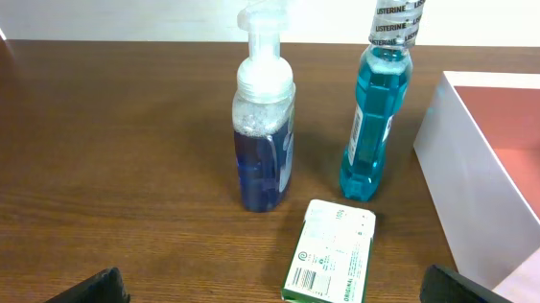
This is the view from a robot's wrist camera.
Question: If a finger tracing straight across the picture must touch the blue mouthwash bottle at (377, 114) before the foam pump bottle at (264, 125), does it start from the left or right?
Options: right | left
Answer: right

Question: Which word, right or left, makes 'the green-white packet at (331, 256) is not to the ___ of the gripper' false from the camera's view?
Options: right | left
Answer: right

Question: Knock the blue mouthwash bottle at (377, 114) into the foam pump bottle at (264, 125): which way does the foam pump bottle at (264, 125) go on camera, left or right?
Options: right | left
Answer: left

